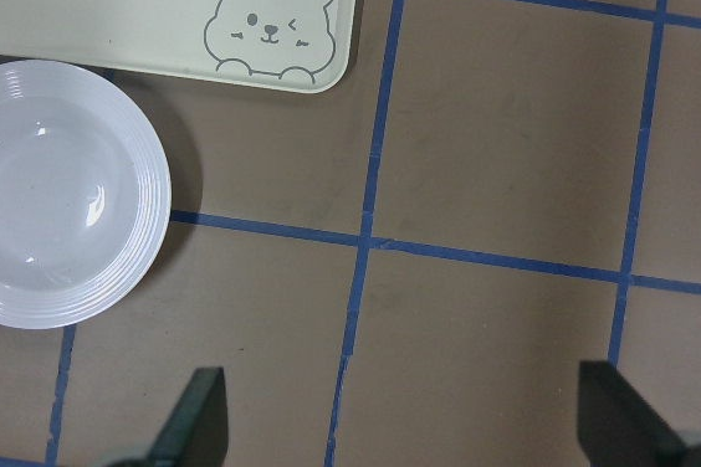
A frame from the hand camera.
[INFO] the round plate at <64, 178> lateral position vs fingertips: 0.267 meters to the left
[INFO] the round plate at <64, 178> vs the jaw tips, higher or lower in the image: higher
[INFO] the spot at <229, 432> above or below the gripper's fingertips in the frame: below
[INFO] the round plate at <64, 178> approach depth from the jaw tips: 0.346 meters
